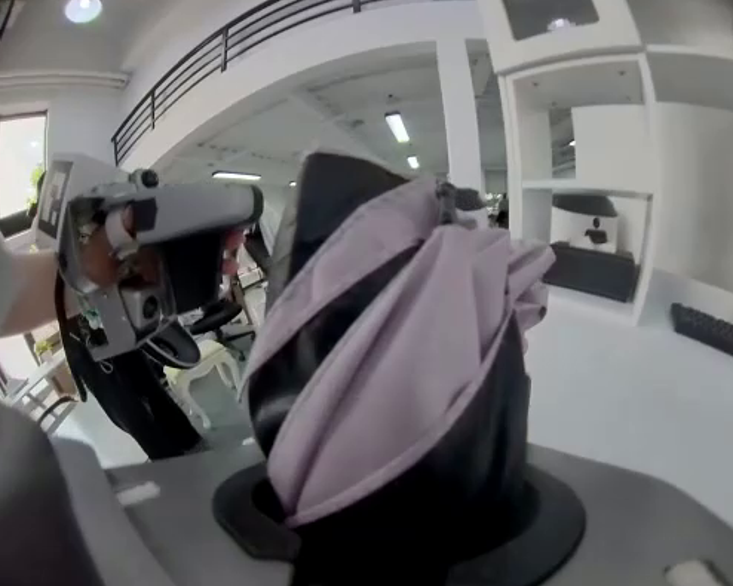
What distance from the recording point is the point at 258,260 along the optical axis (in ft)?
4.01

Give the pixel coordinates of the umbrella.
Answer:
[392, 347]

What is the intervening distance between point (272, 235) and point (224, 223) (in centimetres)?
119.2

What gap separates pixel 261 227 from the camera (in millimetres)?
1180

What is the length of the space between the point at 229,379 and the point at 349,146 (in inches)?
166.37

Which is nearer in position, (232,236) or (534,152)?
(232,236)

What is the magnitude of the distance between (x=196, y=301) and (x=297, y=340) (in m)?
0.14

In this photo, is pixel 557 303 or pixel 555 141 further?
pixel 555 141

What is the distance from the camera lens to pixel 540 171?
43.7 cm

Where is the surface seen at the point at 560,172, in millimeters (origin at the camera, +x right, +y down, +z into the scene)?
(4880, -3354, 4353)

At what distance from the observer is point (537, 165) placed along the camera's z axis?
0.42 metres

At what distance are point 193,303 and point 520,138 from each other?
605 millimetres

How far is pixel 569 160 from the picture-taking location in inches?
146.02

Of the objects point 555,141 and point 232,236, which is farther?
point 555,141

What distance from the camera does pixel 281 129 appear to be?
296.5 centimetres

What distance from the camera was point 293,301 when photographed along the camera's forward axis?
0.07m

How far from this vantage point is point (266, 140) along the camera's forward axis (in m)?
3.18

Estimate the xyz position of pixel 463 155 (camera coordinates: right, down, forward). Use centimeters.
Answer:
(68.8, -105.0, 147.5)
